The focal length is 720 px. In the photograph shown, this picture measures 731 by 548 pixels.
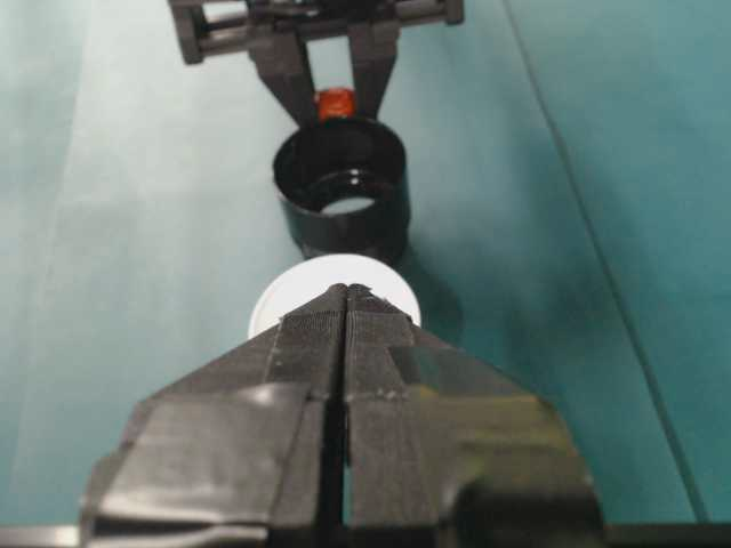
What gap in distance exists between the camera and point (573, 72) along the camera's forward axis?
0.507 meters

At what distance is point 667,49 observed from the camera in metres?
0.512

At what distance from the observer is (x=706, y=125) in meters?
0.468

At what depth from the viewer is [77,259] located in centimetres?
44.2

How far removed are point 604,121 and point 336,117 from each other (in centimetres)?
19.6

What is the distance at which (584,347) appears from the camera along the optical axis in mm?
383

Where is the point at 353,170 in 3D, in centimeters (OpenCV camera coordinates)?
(-1.6, -8.2, 42.6)

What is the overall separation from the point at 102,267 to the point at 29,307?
0.048 meters

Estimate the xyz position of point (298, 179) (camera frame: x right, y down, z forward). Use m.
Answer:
(-0.046, -0.073, 0.408)

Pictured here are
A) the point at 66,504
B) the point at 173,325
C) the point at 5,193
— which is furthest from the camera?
the point at 5,193

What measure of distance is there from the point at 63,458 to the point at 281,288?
0.147 m

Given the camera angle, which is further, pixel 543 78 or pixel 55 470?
pixel 543 78

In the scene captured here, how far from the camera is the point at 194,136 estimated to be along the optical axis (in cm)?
49.8

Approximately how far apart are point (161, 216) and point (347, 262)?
0.173m

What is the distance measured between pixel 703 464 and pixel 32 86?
532 millimetres

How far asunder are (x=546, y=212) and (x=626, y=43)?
177 mm

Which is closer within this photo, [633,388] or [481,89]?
[633,388]

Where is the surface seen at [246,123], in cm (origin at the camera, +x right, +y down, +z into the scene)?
(-9.4, -12.9, 50.1)

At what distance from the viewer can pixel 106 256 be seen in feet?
1.449

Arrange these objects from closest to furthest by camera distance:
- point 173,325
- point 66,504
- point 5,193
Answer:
1. point 66,504
2. point 173,325
3. point 5,193

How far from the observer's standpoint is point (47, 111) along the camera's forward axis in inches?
20.75

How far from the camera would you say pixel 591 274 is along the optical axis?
1.343 ft

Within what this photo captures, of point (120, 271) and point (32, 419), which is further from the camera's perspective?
point (120, 271)
